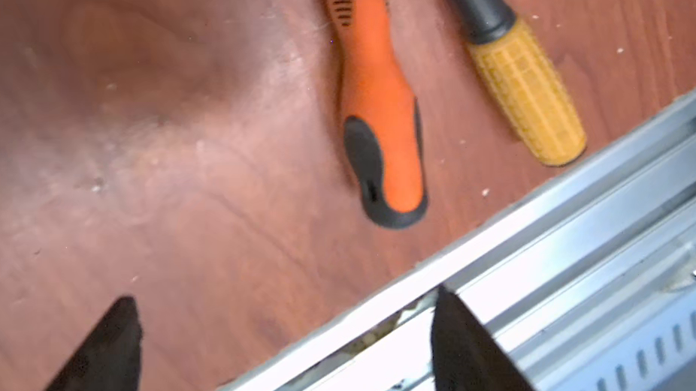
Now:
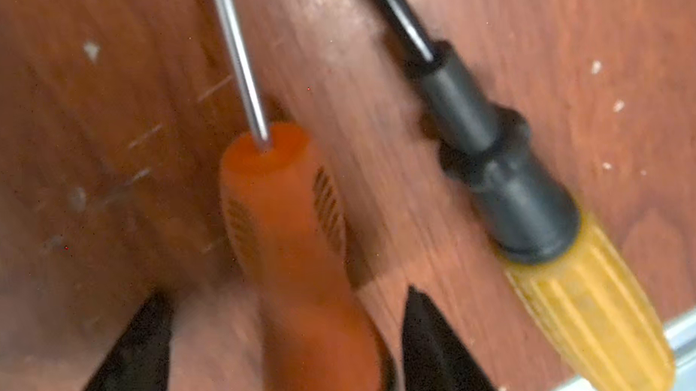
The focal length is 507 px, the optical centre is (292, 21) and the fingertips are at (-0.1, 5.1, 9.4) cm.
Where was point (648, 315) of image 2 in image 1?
[561, 87]
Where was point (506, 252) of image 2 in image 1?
[473, 38]
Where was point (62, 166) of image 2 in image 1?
out of view
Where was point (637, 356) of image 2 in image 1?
[558, 110]
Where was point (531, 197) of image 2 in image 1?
out of view
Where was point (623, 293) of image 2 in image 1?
[545, 65]
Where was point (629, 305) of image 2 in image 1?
[550, 73]
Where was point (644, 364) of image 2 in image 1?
[563, 119]
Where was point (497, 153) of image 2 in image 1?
out of view
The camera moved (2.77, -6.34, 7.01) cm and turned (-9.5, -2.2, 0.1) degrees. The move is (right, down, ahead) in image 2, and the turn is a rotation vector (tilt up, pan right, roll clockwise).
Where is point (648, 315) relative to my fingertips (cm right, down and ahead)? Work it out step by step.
Match in image 1: (561, 87)
Lens distortion: small
Corrected for the turn = (561, 87) rotated by (9.5, 2.2, -0.1) degrees = (584, 3)
Parallax in y = 3 - 315 = -312 px
Pixels from centre = 3 - 21 = -18 px
Depth = (focal length * move down - pixels from centre * move ahead) / parallax = (507 * (-6.34) - (-18) * 7.01) / (-312) = (-3214.38 - (-126.18)) / (-312) = -3088.2 / (-312) = 9.9 cm
Right of the camera: about 7.0 cm
Down from the camera: about 5.4 cm
From the fingertips = (right, down, depth) - fingertips = (7.0, 5.4, 9.9) - (-0.1, 5.1, 9.4) = (7.1, 0.3, 0.5) cm
Is that point where the fingertips would close? no
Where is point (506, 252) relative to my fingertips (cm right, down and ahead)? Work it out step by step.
Match in image 1: (473, 38)
Lens distortion: small
Corrected for the turn = (473, 38) rotated by (9.5, 2.2, -0.1) degrees = (497, -47)
Parallax in y = -47 - 252 = -299 px
Pixels from centre = -47 - 21 = -68 px
Depth = (focal length * move down - pixels from centre * move ahead) / parallax = (507 * (-6.34) - (-68) * 7.01) / (-299) = (-3214.38 - (-476.68)) / (-299) = -2737.7 / (-299) = 9.2 cm
Right of the camera: about 3.9 cm
Down from the camera: about 3.9 cm
From the fingertips = (right, down, depth) - fingertips = (3.9, 3.9, 9.2) - (-0.1, 5.1, 9.4) = (4.0, -1.2, -0.2) cm
Is that point where the fingertips would close? maybe
